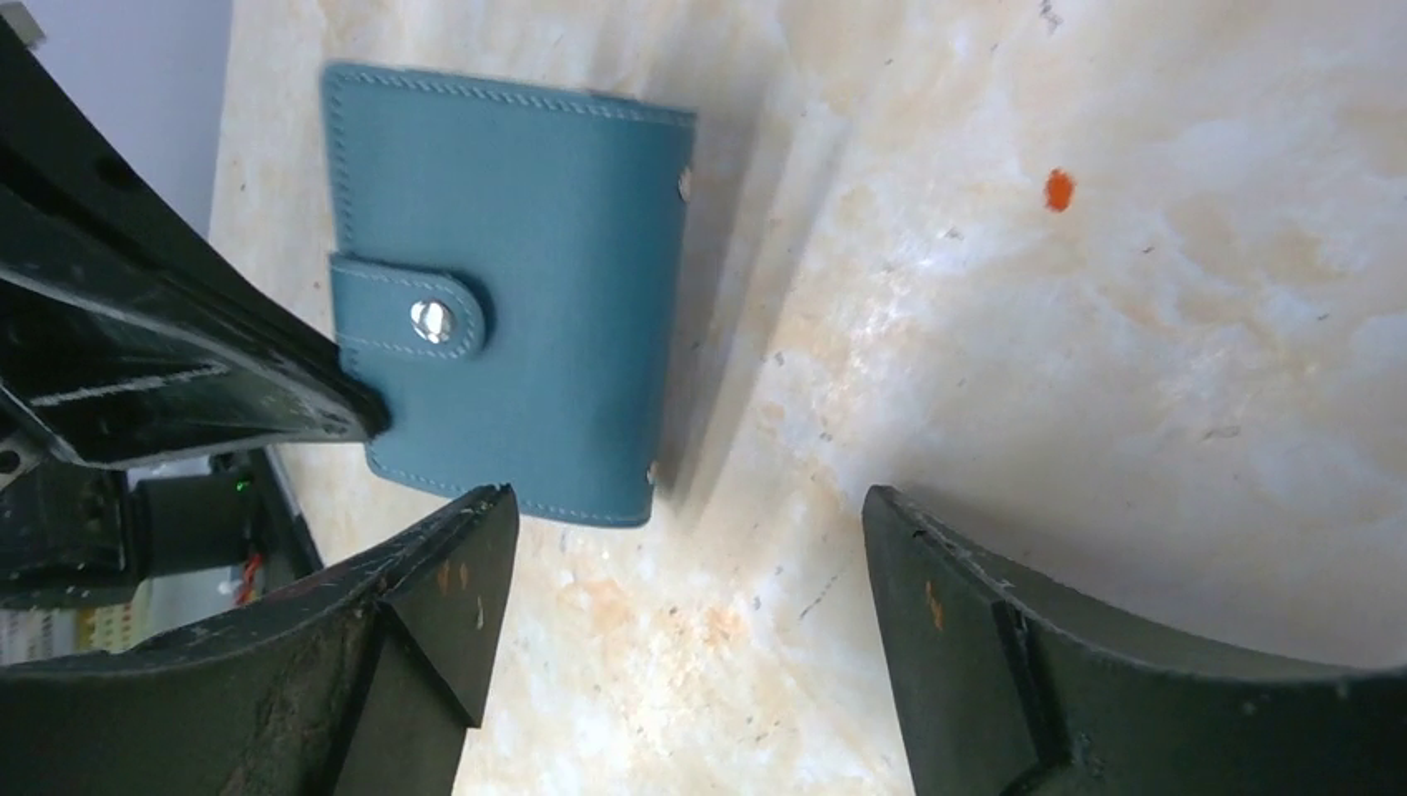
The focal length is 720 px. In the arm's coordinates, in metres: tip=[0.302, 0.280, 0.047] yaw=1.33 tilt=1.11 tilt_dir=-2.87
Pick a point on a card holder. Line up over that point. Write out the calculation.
Card holder: at (510, 198)
Spot straight below the gripper: (781, 491)
Gap right in the image ≈ -0.027 m
Gap up in the image ≈ 0.064 m
Image right, in the arm's axes = (cos(yaw), sin(yaw)) = (cos(1.33), sin(1.33)) = (0.238, 0.971)
Image up, in the arm's axes = (-sin(yaw), cos(yaw)) = (-0.971, 0.238)
Move = gap right × image right + gap up × image up = -0.027 × (0.238, 0.971) + 0.064 × (-0.971, 0.238) = (-0.069, -0.011) m
Target = tip + move = (0.302, 0.280) + (-0.069, -0.011) = (0.233, 0.269) m
Length of the move = √((-0.069)² + (-0.011)²) = 0.070 m
Already lined up (within 0.02 m)? 0.070 ≥ 0.02, so no
